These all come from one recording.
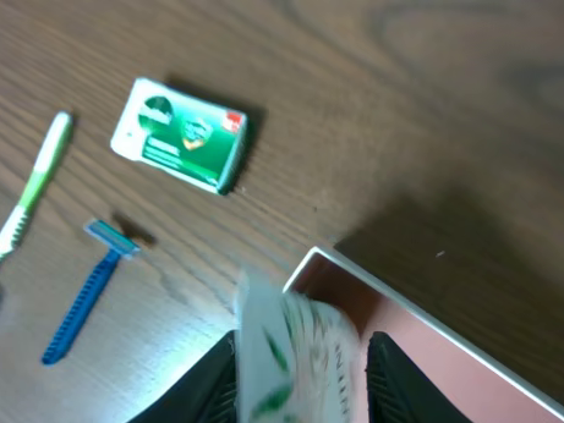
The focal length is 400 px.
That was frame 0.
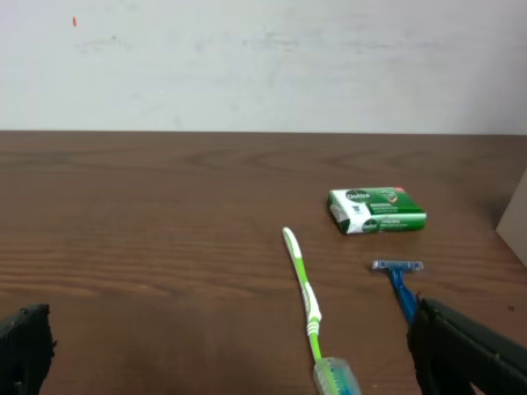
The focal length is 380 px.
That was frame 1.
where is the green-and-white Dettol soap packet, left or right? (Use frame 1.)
right

